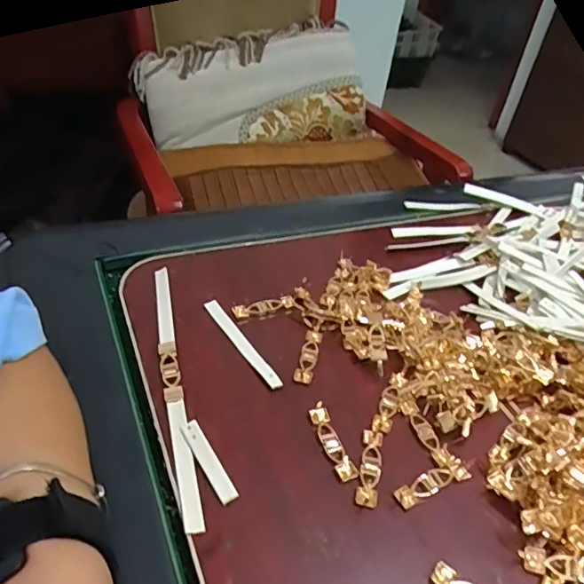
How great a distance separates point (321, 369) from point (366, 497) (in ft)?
0.32

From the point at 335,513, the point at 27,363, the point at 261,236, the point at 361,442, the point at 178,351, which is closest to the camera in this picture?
the point at 27,363

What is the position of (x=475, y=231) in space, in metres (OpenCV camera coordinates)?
(0.184, -0.061, 0.536)

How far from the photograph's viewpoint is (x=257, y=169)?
105.9 cm

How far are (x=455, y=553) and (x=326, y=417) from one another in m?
0.10

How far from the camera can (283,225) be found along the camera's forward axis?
49.2 cm

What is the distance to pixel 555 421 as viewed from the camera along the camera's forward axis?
1.096 feet

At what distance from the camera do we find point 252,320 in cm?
40.7

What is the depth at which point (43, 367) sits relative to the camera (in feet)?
0.89

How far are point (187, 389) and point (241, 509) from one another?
0.09 metres

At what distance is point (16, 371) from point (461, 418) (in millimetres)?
259

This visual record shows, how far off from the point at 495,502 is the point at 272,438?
0.14 metres

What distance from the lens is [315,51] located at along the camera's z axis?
1195 mm

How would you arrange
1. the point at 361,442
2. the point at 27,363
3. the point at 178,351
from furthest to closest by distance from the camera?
the point at 178,351, the point at 361,442, the point at 27,363

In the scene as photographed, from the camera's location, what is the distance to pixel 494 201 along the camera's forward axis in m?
0.59

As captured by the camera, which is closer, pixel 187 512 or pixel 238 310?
pixel 187 512

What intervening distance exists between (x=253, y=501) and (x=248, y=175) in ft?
2.72

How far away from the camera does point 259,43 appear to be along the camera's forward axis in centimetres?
113.3

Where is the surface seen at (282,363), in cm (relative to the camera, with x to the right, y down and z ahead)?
(-0.7, 5.0, 37.5)

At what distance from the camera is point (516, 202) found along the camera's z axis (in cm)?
58.2

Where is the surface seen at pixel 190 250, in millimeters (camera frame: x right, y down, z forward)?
(-88, -36, 463)

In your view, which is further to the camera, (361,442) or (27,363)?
(361,442)

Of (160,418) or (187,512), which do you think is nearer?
(187,512)
